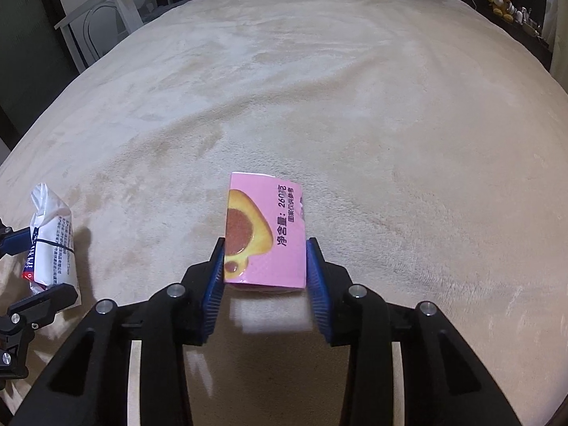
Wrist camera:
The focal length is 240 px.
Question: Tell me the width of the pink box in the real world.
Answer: Something like 4.0 centimeters.

